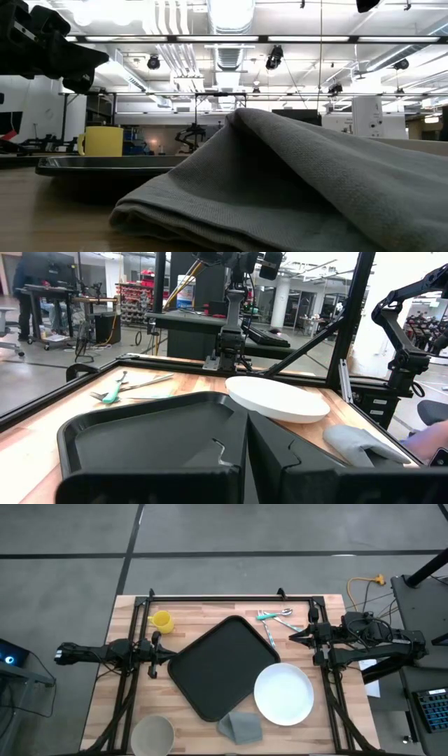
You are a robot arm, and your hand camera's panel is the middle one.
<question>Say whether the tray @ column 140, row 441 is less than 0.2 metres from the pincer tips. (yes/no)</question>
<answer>no</answer>
